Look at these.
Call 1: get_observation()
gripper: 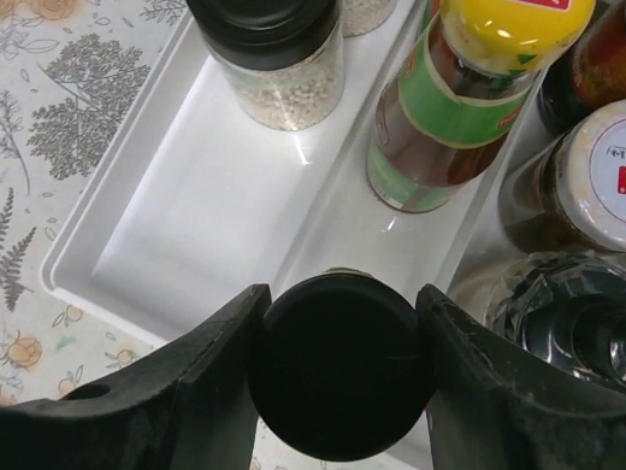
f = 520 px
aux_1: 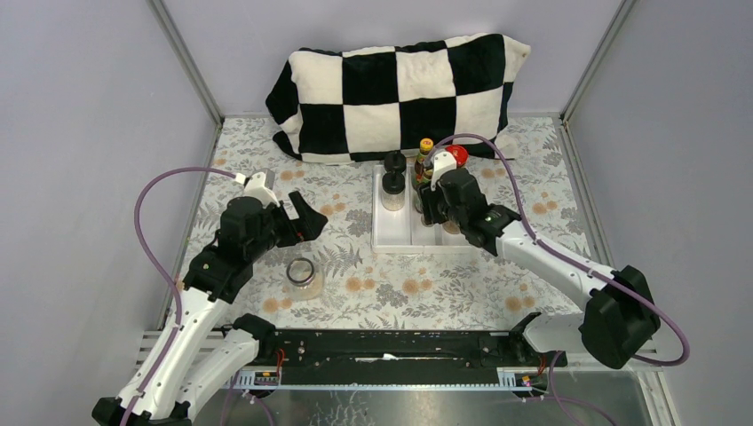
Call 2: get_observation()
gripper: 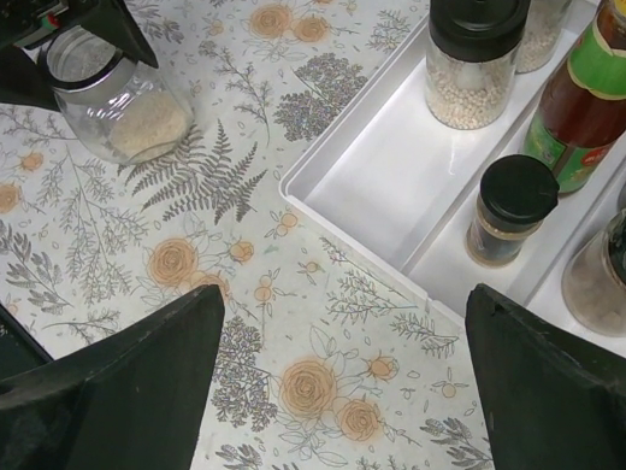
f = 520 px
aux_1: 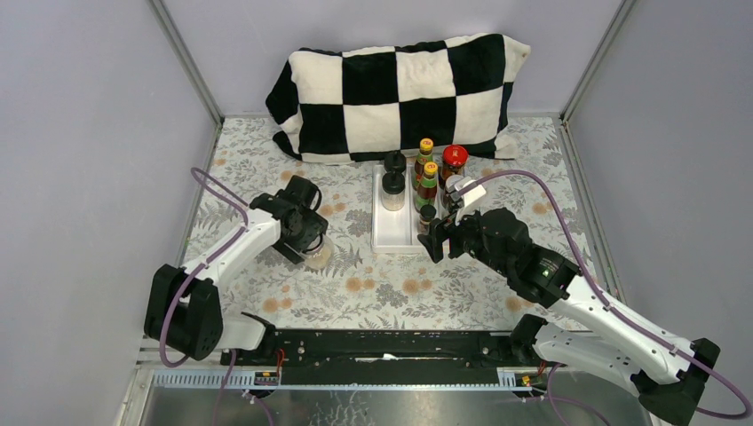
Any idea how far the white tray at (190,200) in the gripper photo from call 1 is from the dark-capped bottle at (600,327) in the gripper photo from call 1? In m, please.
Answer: 0.223
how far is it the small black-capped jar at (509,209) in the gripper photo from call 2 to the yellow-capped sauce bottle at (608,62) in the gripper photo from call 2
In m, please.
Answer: 0.085
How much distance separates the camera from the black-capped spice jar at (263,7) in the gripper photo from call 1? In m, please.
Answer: 0.197
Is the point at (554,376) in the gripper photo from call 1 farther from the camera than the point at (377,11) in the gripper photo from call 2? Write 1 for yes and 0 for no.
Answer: 0
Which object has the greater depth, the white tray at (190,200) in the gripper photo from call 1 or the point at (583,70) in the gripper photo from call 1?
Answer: white tray at (190,200) in the gripper photo from call 1
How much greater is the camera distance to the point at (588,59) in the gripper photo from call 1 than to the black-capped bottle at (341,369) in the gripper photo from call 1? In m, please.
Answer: 0.123
